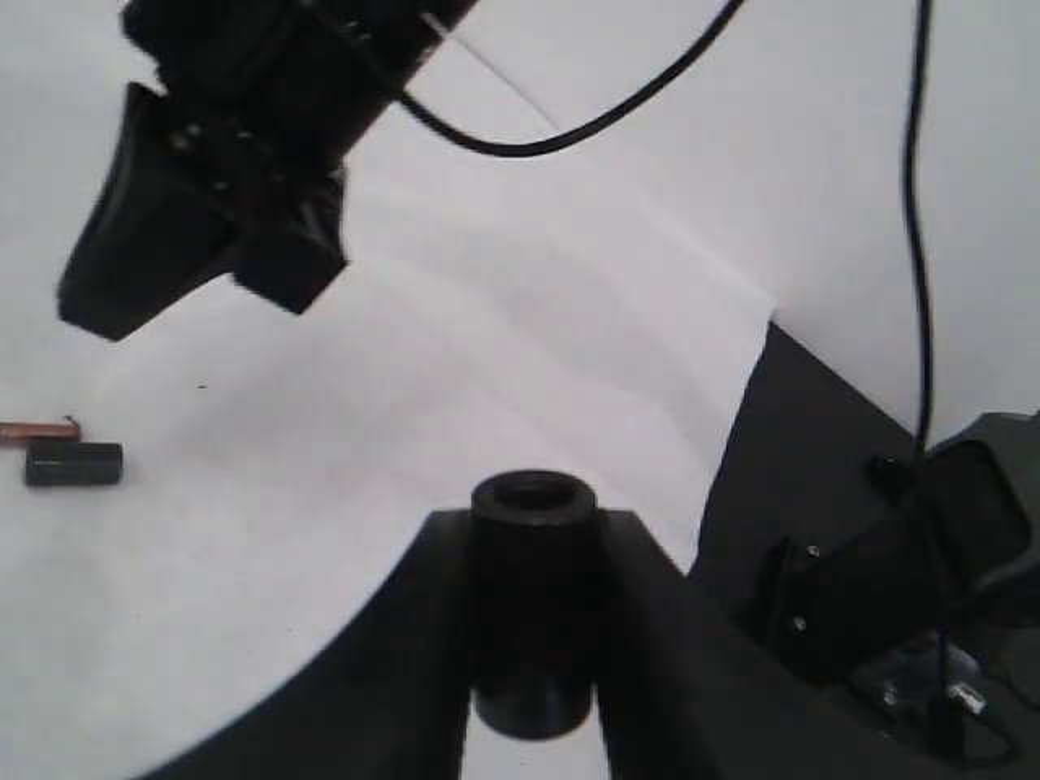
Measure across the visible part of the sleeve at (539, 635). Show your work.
Physical size ≈ 3.6 cm
Edges: (538, 470), (540, 740)
Size in pixels = √((540 − 538)² + (740 − 470)²) = 270 px
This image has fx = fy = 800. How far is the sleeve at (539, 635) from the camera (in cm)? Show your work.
Distance from the camera = focal length × physical size ÷ size in pixels = 800 × 3.6 ÷ 270 = 10.7 cm
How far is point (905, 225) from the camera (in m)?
0.683
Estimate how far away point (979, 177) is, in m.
0.641
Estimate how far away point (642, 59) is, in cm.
70.8
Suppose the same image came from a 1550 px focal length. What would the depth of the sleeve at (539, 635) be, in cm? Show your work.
Distance from the camera = focal length × physical size ÷ size in pixels = 1550 × 3.6 ÷ 270 = 20.7 cm
